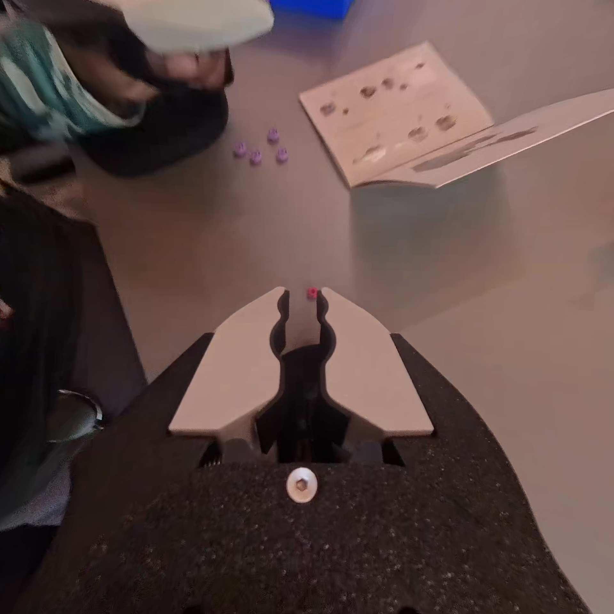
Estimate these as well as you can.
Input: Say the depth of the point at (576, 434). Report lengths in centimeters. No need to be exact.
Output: Approximately 15 centimeters.
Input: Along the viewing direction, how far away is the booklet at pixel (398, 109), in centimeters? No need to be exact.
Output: The camera is 20 centimeters from the booklet at pixel (398, 109).
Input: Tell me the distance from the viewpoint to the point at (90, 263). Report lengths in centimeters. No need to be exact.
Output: It's roughly 20 centimeters from the lens.
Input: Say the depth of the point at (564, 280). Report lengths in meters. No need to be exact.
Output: Depth: 0.17 meters.
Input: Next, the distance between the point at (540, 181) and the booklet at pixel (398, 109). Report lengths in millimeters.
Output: Close to 117 millimeters.
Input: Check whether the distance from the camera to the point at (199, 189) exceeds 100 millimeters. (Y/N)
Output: Y
